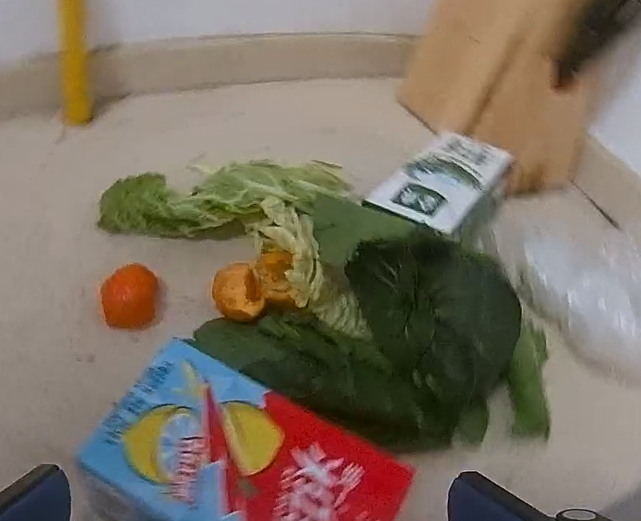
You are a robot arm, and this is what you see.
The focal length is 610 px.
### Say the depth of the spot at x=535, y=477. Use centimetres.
around 26.6 cm

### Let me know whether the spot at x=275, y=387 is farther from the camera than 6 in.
yes

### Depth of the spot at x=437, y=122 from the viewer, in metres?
around 0.493 m

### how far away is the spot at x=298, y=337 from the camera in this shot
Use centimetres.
around 28.5 cm

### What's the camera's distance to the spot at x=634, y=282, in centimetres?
around 31.3 cm

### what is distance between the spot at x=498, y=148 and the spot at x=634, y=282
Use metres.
around 0.142 m

